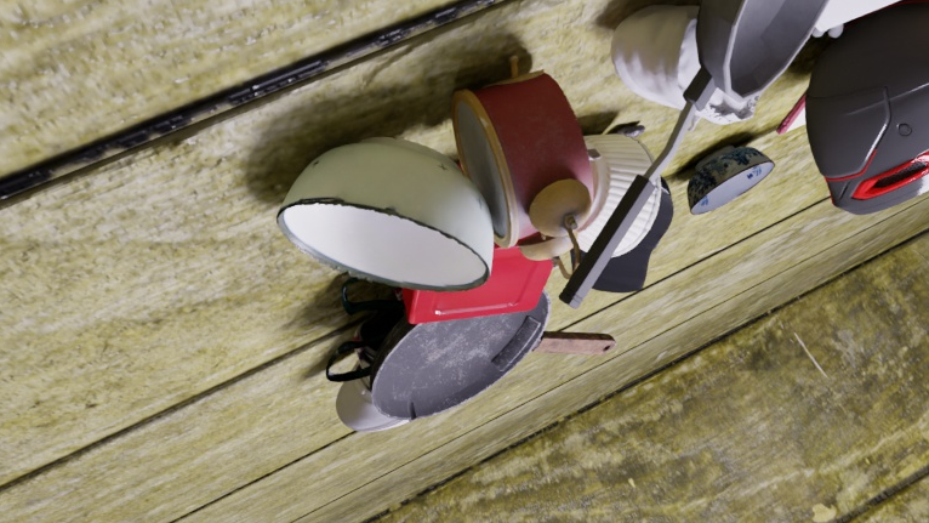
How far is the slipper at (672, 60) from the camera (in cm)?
90.4
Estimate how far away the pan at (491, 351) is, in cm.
117.5
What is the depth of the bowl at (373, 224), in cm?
79.1
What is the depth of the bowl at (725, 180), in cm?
131.3
